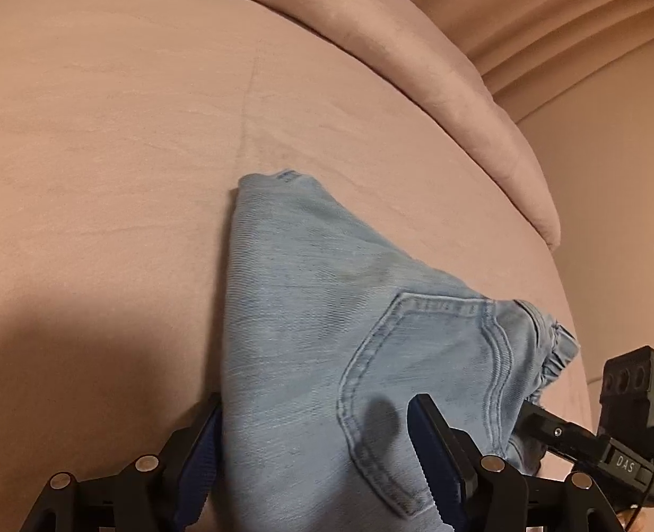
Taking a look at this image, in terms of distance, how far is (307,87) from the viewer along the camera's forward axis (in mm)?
227

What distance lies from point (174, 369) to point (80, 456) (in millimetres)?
39

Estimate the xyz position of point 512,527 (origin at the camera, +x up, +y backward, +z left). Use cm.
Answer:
(-5.0, -4.2, -3.8)

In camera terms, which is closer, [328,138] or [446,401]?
[446,401]

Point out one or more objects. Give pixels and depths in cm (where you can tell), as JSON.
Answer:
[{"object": "elastic waistband", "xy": [559, 353]}, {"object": "pink bed sheet", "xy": [62, 162], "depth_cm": 8.7}]

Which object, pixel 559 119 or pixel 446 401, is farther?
pixel 559 119

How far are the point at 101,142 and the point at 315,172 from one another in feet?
0.361

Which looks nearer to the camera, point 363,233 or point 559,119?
point 363,233

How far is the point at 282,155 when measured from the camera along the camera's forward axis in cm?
16.6

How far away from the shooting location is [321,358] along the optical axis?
10.6 cm

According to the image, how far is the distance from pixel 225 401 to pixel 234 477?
23 mm

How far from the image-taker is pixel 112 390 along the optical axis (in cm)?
7.1

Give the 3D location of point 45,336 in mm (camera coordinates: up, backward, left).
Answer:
(-16, -65, 77)

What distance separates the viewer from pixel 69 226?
82mm

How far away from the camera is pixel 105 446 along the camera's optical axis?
0.205ft

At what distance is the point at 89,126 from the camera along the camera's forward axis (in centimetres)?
10.0

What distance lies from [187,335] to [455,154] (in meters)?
0.420

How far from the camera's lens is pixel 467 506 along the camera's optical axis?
5.5 centimetres
